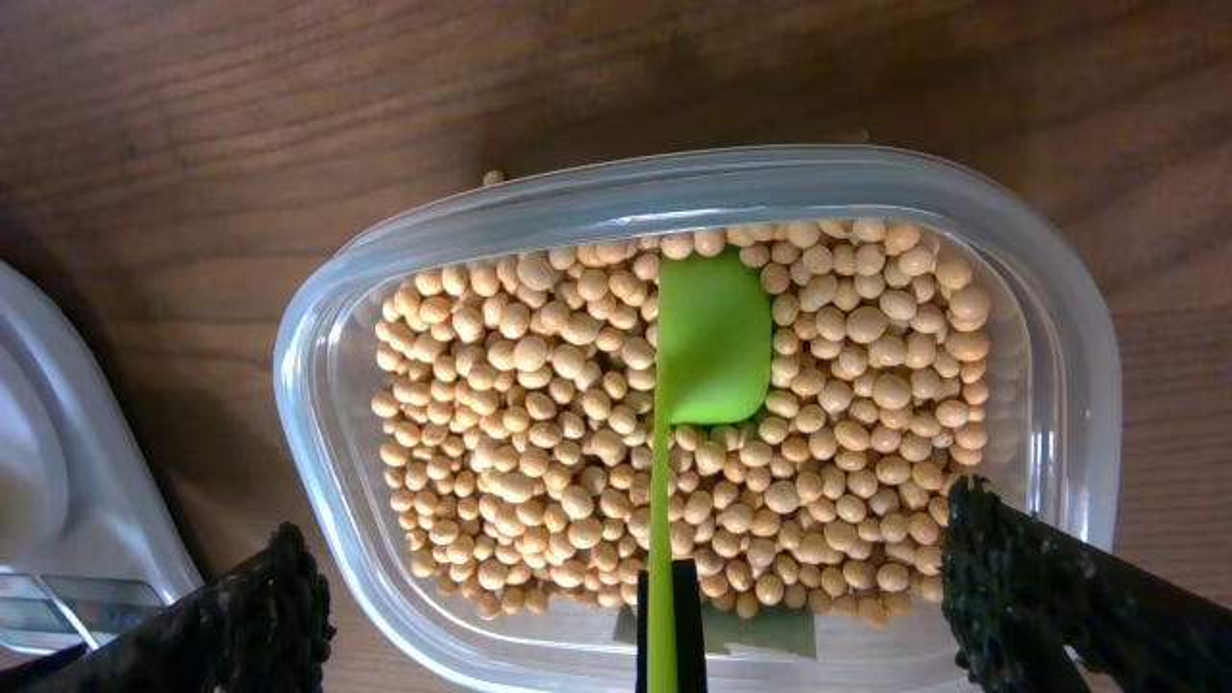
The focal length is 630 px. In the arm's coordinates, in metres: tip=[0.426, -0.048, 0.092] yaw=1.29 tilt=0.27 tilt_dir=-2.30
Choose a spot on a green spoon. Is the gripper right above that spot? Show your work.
Green spoon: pixel (713, 382)
Going straight down, the gripper lands at: (666, 430)
Offset right in the image ≈ 0.009 m
Offset up in the image ≈ 0.014 m
Image right, in the arm's axes = (cos(yaw), sin(yaw)) = (cos(1.29), sin(1.29)) = (0.277, 0.961)
Image up, in the arm's axes = (-sin(yaw), cos(yaw)) = (-0.961, 0.277)
Move = offset right * image right + offset up * image up = 0.009 * (0.277, 0.961) + 0.014 * (-0.961, 0.277) = (-0.011, 0.013) m
New position = tip + move = (0.426, -0.048) + (-0.011, 0.013) = (0.415, -0.035) m
Distance to move = sqrt((-0.011)^2 + 0.013^2) = 0.017 m
Lined up (within 0.02 m)? 0.017 < 0.02, so yes
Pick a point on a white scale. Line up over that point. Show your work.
White scale: pixel (97, 566)
Going straight down, the gripper lands at: (666, 430)
Offset right in the image ≈ -0.254 m
Offset up in the image ≈ -0.116 m
Image right, in the arm's axes = (cos(yaw), sin(yaw)) = (cos(1.29), sin(1.29)) = (0.277, 0.961)
Image up, in the arm's axes = (-sin(yaw), cos(yaw)) = (-0.961, 0.277)
Move = offset right * image right + offset up * image up = -0.254 * (0.277, 0.961) + (-0.116) * (-0.961, 0.277) = (0.041, -0.276) m
New position = tip + move = (0.426, -0.048) + (0.041, -0.276) = (0.467, -0.324) m
Distance to move = sqrt(0.041^2 + (-0.276)^2) = 0.279 m
Already lined up (within 0.02 m)? 0.279 >= 0.02, so no
